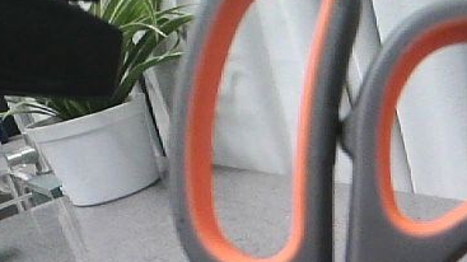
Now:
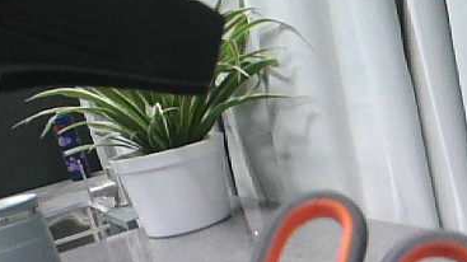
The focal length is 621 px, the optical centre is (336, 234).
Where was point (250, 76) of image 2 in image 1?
[167, 36]
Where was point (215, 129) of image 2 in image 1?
[136, 89]
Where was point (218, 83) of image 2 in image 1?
[135, 41]
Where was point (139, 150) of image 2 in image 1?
[56, 116]
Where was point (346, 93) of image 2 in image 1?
[270, 50]
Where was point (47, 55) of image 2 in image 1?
moved
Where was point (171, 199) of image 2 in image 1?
[95, 165]
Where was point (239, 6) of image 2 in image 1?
out of view
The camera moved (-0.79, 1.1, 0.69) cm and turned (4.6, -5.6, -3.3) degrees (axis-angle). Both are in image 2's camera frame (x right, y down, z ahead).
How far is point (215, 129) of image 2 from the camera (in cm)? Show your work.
Same point in image 1: (136, 89)
Lens distortion: small
With the camera's turn undone = (136, 89) rotated by (-4.6, 5.6, 3.3) degrees = (211, 135)
Shift in y = 135 - 129 = 6 px, too small to triangulate
Depth by eye ≈ 101.7 cm
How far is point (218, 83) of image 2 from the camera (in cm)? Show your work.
Same point in image 1: (135, 41)
Lens distortion: small
With the camera's turn undone = (135, 41) rotated by (-4.6, 5.6, 3.3) degrees = (213, 90)
Shift in y = 90 - 83 = 7 px, too small to triangulate
Depth by eye ≈ 92.9 cm
